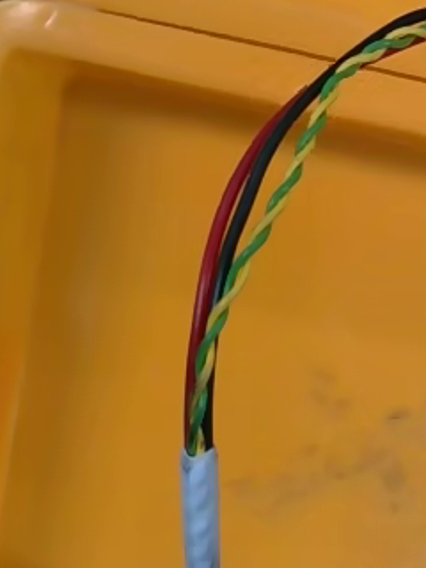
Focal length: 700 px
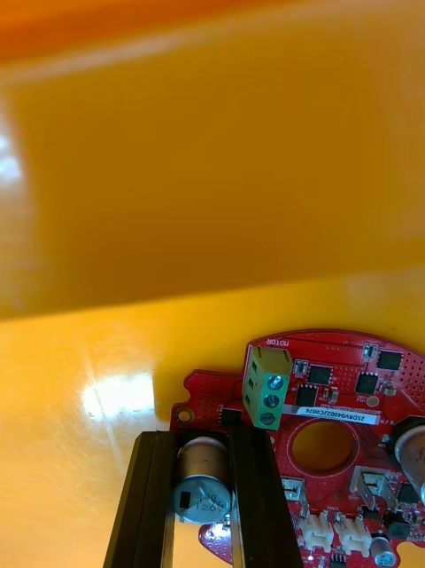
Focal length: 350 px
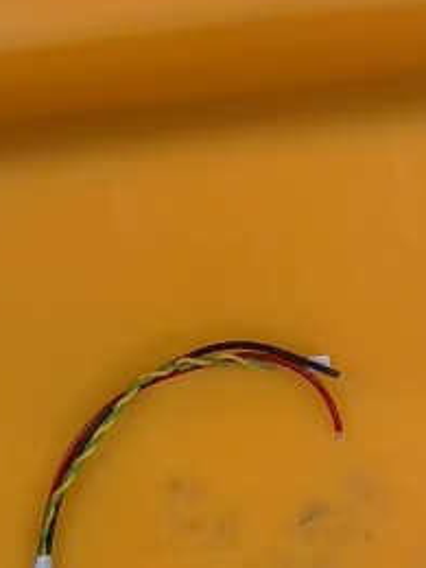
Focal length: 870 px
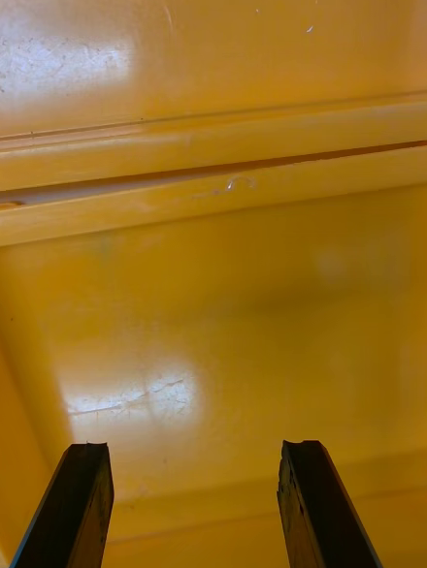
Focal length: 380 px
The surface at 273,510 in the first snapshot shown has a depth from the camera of 313 mm.
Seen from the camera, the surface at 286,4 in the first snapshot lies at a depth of 204 mm.
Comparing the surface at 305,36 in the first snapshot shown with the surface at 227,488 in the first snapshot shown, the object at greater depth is the surface at 227,488 in the first snapshot shown.
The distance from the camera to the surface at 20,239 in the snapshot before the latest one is 221 mm.
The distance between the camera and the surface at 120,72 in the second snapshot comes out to 79 mm.
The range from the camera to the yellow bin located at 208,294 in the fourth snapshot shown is 236 mm.
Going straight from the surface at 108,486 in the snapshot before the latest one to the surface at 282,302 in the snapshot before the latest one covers 68 mm.
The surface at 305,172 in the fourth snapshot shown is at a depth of 151 mm.
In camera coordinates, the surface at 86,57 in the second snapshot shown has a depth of 77 mm.
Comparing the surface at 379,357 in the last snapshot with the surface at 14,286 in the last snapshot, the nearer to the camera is the surface at 14,286 in the last snapshot.
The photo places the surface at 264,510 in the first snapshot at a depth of 313 mm.
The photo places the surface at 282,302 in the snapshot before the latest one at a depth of 223 mm.
